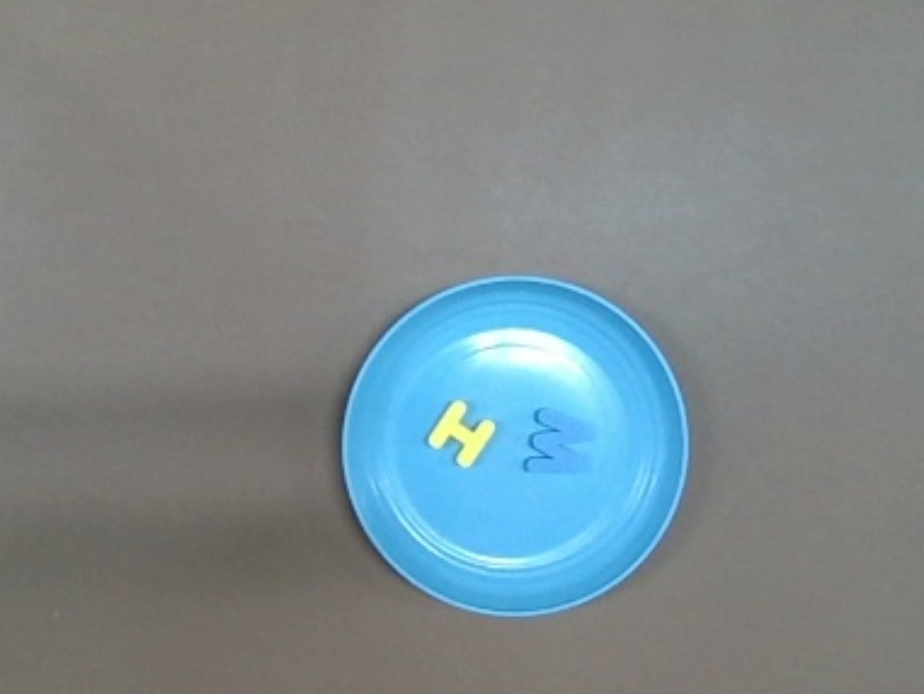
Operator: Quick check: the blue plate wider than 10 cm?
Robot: yes
